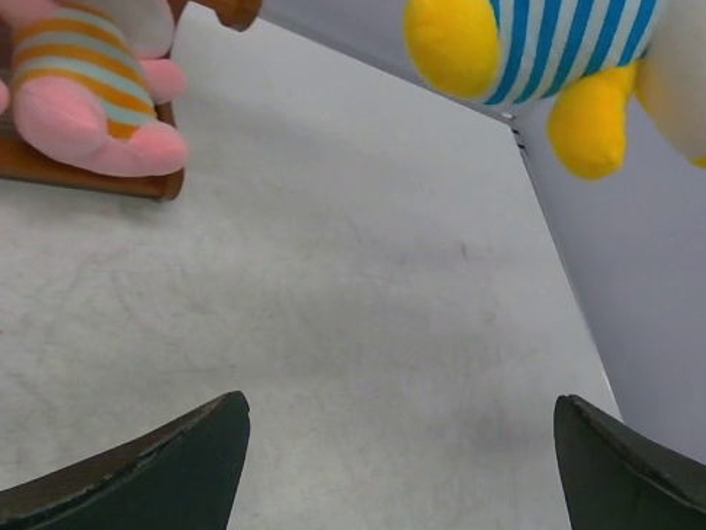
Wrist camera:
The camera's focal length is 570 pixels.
To tap the pink toy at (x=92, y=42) on the edge nearest to the gripper, which edge should the gripper aim for, left or right as seen by the camera?
Answer: right
The pink toy gets reached by a sideways scan starting at the image centre if the scan goes which way, right or left?
Answer: left
Would lifting the blue-striped shirt at (x=562, y=31) straight up in the picture leave it on the right side of the image?
Answer: yes
